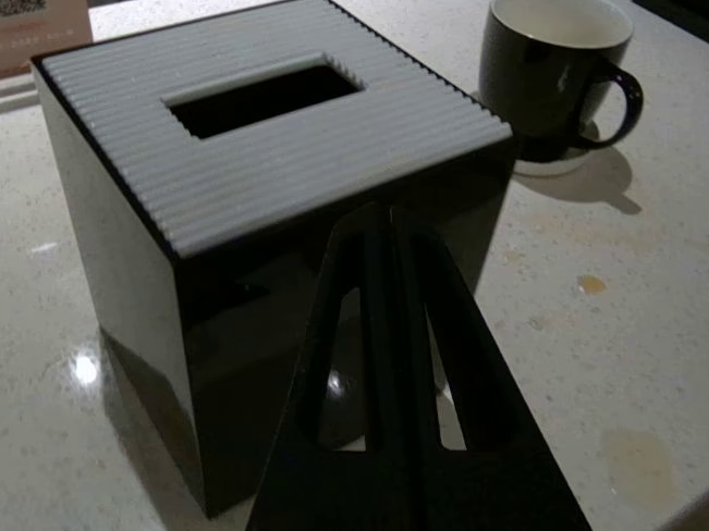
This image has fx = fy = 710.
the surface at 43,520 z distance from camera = 28.3 cm
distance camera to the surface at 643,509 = 32.3 cm
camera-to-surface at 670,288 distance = 43.2 cm
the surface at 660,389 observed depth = 37.5 cm
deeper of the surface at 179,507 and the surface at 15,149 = The surface at 15,149
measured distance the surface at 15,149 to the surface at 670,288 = 42.9 cm
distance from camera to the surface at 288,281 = 21.7 cm
